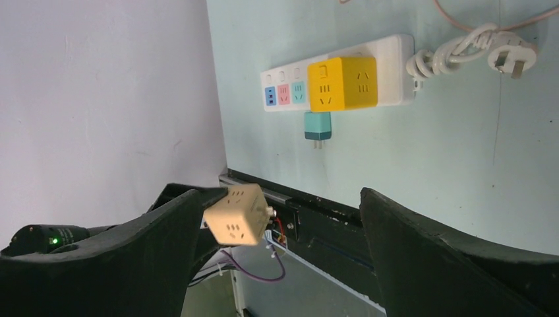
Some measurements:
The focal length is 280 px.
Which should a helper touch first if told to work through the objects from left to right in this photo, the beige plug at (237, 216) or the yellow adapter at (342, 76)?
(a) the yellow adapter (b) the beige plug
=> b
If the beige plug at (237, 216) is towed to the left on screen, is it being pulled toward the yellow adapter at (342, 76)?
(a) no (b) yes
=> a
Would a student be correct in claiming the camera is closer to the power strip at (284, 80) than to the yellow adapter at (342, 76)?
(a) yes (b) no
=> b
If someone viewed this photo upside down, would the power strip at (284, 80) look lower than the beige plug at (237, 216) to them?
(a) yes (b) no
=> a
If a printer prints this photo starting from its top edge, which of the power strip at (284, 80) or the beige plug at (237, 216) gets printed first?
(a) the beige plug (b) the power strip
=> b
